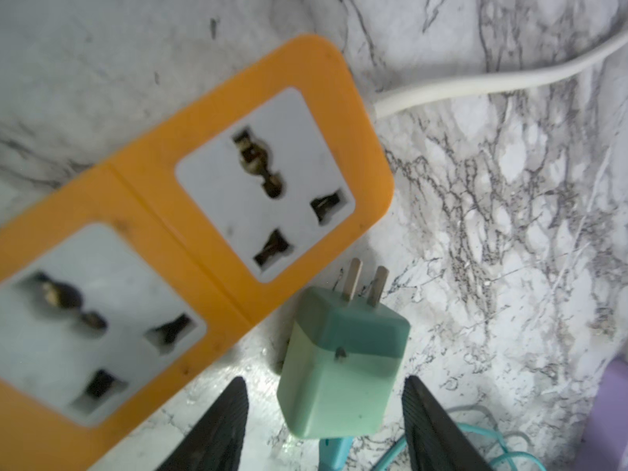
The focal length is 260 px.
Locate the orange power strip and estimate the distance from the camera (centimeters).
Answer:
(163, 228), 5.7 centimeters

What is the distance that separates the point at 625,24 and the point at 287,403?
0.847 feet

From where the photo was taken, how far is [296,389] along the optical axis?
0.093m

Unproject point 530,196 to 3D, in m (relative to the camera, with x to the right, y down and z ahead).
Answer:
(0.125, -0.021, 0.150)

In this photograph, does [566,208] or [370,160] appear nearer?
[370,160]

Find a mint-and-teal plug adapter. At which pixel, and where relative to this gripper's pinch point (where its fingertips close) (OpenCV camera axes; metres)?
[342, 367], offset (0.008, -0.009, -0.003)

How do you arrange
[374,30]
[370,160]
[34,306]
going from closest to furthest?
[34,306] < [370,160] < [374,30]

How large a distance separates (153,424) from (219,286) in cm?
7.1

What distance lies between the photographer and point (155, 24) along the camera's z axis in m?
0.072

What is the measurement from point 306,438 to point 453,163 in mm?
124

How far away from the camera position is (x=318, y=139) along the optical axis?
0.067 m

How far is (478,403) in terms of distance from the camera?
180 mm

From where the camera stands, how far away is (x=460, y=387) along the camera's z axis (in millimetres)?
167

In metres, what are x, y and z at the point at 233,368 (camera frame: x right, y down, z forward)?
(-0.032, 0.049, 0.104)

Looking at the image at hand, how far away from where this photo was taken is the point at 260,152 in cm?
6.5

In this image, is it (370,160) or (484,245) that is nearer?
(370,160)

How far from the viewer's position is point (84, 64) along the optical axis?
0.225 feet

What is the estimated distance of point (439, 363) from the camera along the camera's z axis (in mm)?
153

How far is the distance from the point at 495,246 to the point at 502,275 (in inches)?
0.84
